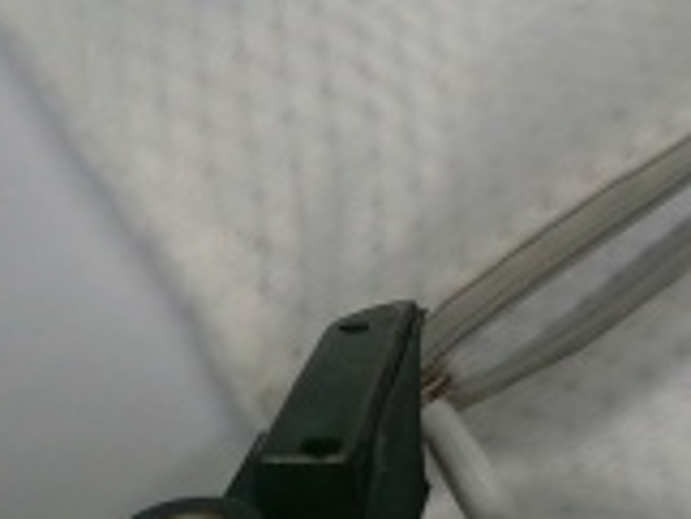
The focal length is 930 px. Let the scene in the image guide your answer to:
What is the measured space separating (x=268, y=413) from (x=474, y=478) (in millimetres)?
40

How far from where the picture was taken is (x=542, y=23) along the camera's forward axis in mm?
168

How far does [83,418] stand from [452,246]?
0.201ft

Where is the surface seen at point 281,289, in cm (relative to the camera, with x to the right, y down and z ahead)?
(-1.0, 0.5, 15.2)

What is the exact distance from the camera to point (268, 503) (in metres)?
0.07

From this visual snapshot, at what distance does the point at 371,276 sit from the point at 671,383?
5.0 cm

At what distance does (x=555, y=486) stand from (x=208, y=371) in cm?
5.5

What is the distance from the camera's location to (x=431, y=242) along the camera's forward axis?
0.497 ft

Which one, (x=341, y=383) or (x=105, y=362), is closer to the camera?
(x=341, y=383)

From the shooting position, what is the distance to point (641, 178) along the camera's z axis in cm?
15.3

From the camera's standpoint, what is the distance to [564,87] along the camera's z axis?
0.529 ft

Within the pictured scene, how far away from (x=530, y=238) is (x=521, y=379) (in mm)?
25

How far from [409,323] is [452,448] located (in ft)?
0.08

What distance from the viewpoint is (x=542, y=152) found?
0.16 metres

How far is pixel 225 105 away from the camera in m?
0.17

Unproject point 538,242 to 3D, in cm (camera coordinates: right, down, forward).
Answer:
(3.1, -0.3, 15.0)

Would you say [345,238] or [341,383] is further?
[345,238]

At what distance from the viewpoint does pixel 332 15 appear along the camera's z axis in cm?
17.2

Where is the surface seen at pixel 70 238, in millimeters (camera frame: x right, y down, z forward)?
(-42, -3, 157)

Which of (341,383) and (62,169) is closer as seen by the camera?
(341,383)

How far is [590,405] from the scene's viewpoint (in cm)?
14.1
